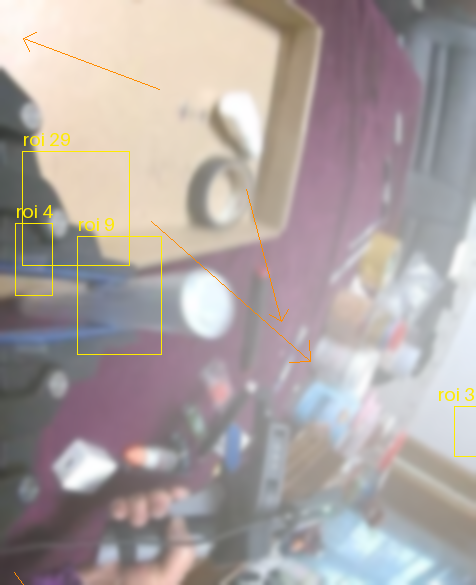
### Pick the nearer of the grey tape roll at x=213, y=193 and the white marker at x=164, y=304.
The white marker

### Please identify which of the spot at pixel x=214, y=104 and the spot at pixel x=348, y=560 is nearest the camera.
The spot at pixel x=214, y=104

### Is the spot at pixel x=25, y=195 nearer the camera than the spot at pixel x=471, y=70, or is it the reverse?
The spot at pixel x=25, y=195

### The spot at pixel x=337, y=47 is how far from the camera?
0.311 m

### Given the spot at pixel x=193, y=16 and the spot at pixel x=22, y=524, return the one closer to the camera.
The spot at pixel x=193, y=16

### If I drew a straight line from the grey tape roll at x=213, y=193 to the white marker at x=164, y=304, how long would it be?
0.207 m

